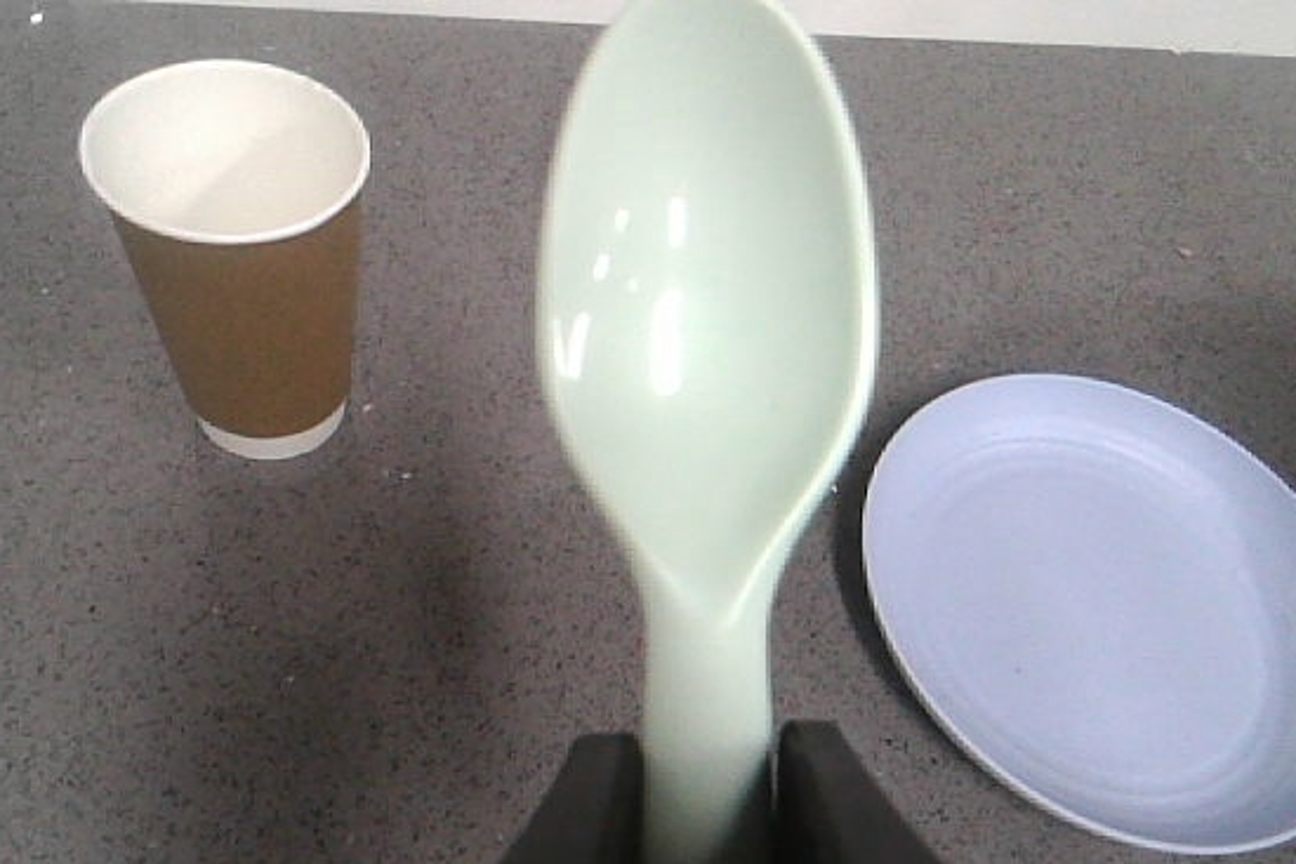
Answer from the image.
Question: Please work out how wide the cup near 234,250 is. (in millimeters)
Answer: 83

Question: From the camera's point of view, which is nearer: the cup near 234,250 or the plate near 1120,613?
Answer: cup

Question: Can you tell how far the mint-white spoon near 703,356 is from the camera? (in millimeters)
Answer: 133

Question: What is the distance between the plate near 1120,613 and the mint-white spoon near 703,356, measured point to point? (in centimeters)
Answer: 40.8

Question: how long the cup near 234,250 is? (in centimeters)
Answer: 13.4

